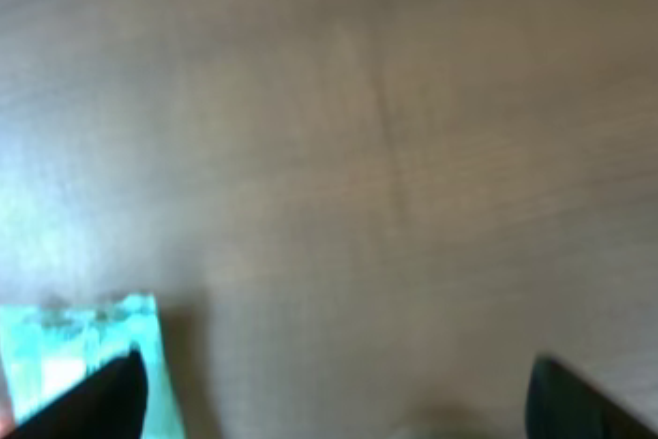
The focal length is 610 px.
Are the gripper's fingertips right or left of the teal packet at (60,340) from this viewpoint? right
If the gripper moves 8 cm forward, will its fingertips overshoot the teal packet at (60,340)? No
